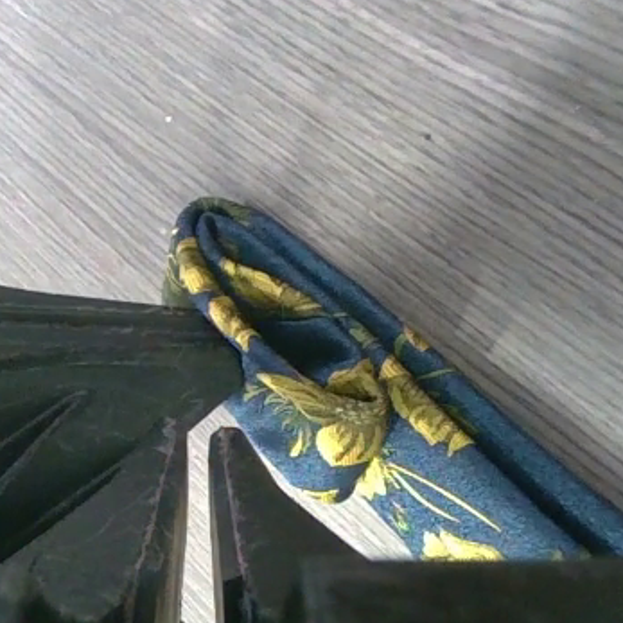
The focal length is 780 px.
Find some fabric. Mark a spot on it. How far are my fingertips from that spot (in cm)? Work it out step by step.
Where the fingertips would meet: pixel (195, 440), depth ≈ 14.9 cm
Fabric: pixel (370, 424), depth ≈ 14.8 cm
Forward = object depth − fingertip depth = 14.8 − 14.9 = -0.1 cm
Right of the fingertips ≈ 3.3 cm
Down from the fingertips ≈ -0.3 cm
Straight-line distance = √(forward² + right² + down²) = √((-0.1)² + 3.3² + (-0.3)²) = 3.3 cm
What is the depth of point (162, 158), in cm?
18.8
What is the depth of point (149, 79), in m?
0.18
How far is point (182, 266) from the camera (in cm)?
16.0
